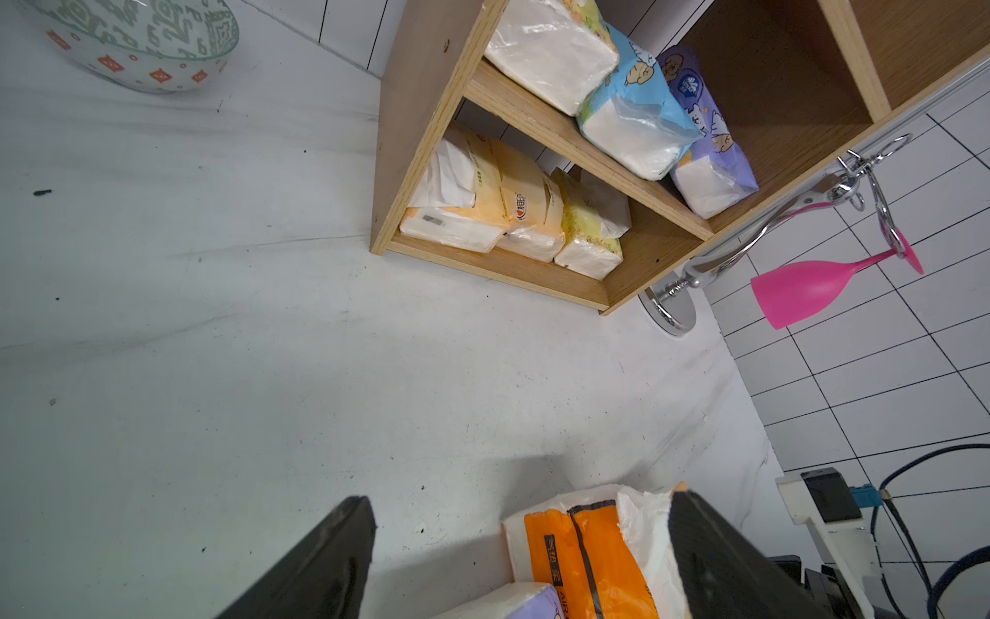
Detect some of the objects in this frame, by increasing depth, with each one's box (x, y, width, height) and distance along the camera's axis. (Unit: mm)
1. wooden shelf: [464, 60, 249, 179], 216 mm
2. yellow tissue pack: [485, 0, 135, 116], 229 mm
3. wooden shelf: [371, 0, 137, 255], 240 mm
4. blue tissue pack: [577, 24, 126, 156], 258 mm
5. yellow tissue pack: [400, 122, 110, 131], 329 mm
6. wooden shelf: [682, 0, 190, 235], 334 mm
7. yellow tissue pack: [491, 140, 74, 122], 373 mm
8. wooden shelf: [388, 233, 221, 78], 426 mm
9. yellow tissue pack: [551, 168, 72, 112], 426 mm
10. wooden shelf: [603, 199, 100, 116], 432 mm
11. metal cup holder stand: [639, 134, 274, 203], 584 mm

